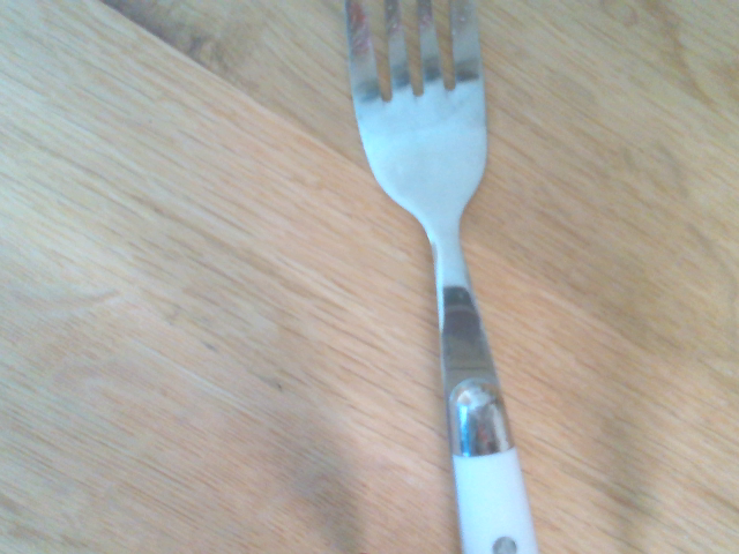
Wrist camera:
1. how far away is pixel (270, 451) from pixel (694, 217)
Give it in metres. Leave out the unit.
0.101
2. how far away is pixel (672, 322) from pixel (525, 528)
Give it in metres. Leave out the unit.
0.053
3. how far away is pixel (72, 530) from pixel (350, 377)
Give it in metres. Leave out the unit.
0.066
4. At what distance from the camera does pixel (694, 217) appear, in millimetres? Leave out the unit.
147
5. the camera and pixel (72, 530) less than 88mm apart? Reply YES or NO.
NO
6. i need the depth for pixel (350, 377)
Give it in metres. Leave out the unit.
0.148
